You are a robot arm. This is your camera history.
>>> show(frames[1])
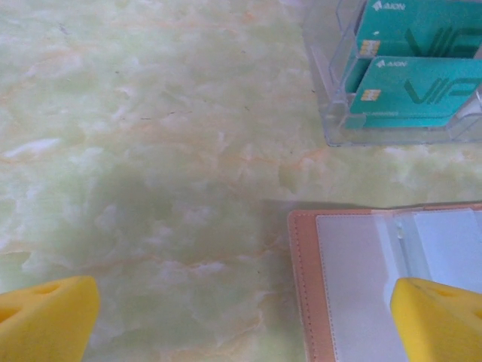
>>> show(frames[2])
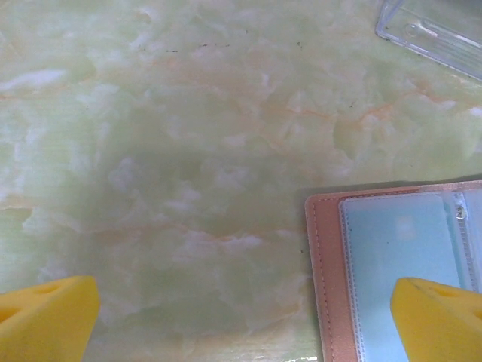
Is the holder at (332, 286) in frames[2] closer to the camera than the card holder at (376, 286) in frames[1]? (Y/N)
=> Y
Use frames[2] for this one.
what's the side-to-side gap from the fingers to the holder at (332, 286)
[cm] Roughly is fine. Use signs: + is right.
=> +4
